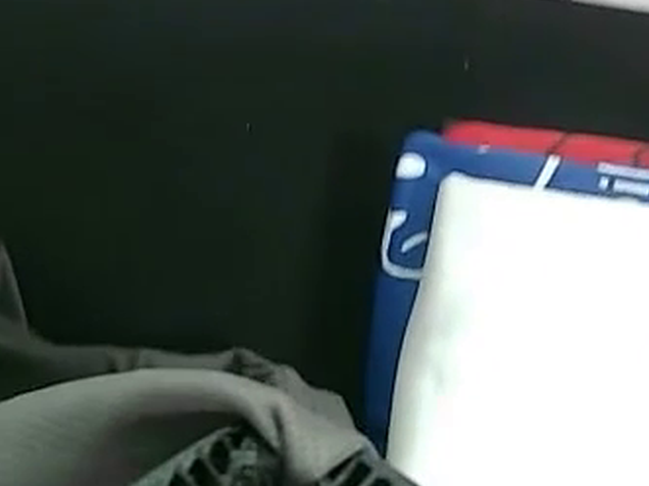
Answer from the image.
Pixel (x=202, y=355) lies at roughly 344 mm from the camera.
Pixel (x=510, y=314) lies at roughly 296 mm from the camera.
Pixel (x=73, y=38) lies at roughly 402 mm from the camera.
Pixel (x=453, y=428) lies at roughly 279 mm from the camera.
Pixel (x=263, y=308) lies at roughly 355 mm from the camera.
